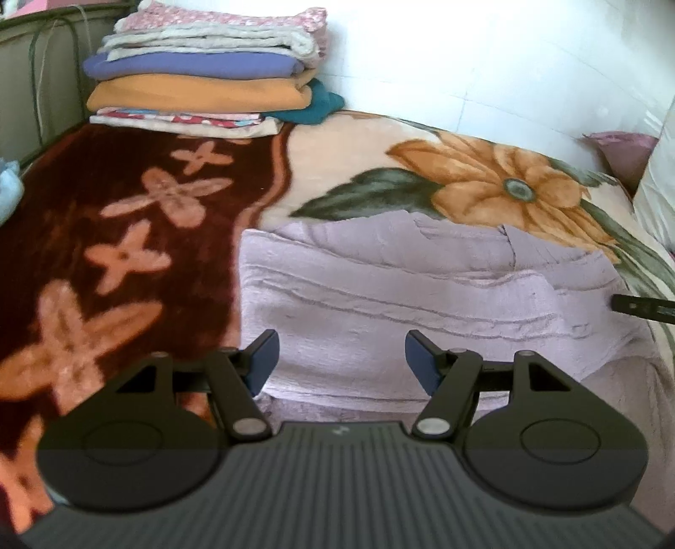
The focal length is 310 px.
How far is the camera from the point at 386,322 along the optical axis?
0.798ft

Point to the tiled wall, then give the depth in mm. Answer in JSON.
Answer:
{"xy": [464, 55], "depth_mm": 622}

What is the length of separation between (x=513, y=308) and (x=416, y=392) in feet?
0.448

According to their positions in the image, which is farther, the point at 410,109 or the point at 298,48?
the point at 410,109

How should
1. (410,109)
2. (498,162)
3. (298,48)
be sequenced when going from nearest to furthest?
(298,48) < (498,162) < (410,109)

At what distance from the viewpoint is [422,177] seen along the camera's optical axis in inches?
19.88

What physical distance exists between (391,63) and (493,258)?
1.905 ft

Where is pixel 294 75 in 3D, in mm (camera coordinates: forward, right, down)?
(489, -85, -330)

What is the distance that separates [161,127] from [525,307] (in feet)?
1.967

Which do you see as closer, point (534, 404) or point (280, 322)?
point (534, 404)

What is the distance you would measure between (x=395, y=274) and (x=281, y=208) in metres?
0.163

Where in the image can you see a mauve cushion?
[620,146]

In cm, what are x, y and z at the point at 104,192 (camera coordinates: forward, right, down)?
(31.3, -30.7, -8.7)

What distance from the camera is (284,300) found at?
241 millimetres

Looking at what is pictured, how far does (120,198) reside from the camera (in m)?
0.316

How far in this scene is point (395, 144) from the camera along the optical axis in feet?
1.811

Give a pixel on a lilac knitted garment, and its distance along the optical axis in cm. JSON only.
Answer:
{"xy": [401, 287], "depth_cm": 27.5}

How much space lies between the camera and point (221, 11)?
533 mm

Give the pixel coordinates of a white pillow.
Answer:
(658,194)

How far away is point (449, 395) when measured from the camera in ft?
0.236

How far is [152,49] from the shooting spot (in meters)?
0.397
